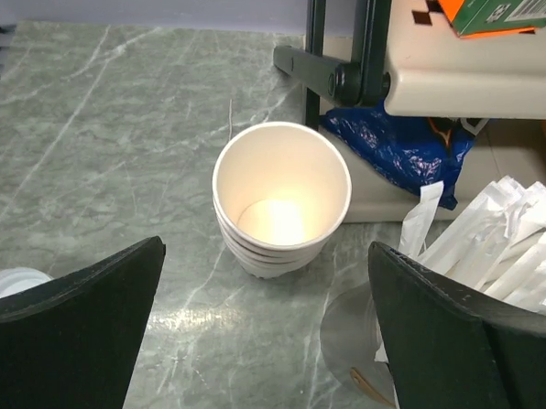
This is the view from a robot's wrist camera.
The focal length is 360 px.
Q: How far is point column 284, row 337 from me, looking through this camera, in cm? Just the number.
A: 35.9
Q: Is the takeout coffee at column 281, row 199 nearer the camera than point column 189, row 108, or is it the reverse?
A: takeout coffee at column 281, row 199
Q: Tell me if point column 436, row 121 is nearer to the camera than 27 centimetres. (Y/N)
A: N
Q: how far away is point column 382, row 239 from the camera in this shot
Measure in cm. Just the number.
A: 40.9
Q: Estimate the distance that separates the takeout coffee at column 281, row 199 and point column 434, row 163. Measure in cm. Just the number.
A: 16.8
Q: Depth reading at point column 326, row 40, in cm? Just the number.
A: 49.6
